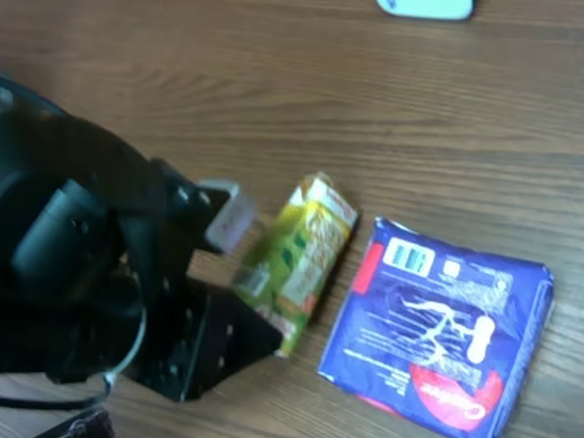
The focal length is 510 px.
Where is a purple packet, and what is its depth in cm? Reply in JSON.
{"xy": [446, 306], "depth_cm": 33.0}
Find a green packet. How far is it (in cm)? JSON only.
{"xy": [281, 275], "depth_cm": 38.0}
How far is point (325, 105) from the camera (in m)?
0.471
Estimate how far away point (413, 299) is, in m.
0.339
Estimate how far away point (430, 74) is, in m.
0.441
